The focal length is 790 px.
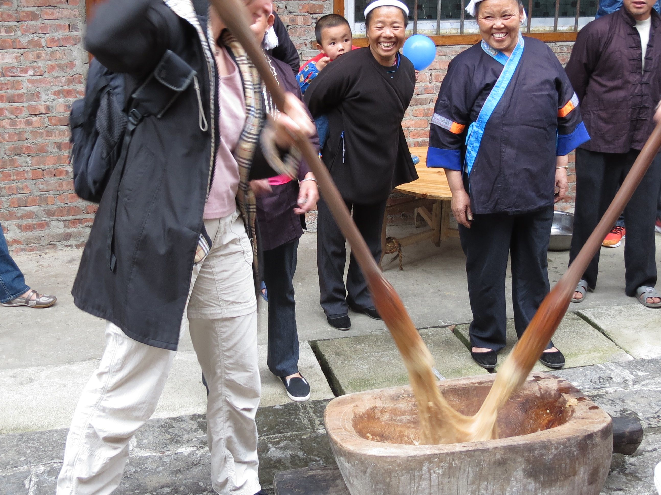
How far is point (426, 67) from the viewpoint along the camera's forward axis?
5.85 metres

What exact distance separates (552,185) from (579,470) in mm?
1571

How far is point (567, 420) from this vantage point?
283 centimetres

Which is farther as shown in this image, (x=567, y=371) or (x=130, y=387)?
(x=567, y=371)

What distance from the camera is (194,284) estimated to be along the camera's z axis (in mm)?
2524

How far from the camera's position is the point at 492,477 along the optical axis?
2601 millimetres

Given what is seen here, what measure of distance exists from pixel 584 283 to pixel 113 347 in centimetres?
348

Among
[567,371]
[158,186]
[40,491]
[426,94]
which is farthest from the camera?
[426,94]

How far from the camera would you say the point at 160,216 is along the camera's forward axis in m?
2.28

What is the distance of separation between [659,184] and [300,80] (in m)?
2.26

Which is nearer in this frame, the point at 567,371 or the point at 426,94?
the point at 567,371

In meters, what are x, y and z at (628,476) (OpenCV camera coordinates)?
(1.15, 0.88, 3.11)

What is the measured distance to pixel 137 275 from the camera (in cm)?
233

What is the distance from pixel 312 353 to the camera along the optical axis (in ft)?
13.8

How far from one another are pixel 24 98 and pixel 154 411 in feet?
10.0

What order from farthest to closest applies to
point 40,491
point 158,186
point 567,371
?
point 567,371, point 40,491, point 158,186

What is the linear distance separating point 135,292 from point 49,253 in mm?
3577

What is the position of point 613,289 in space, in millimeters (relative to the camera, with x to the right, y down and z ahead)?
(1825, 270, 5113)

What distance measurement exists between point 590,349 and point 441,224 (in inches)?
72.3

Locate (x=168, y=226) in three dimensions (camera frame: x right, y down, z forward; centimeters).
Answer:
(-47, -6, 227)

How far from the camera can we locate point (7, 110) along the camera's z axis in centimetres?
522

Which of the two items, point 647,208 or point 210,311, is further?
point 647,208

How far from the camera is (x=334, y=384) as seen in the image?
3.90 m
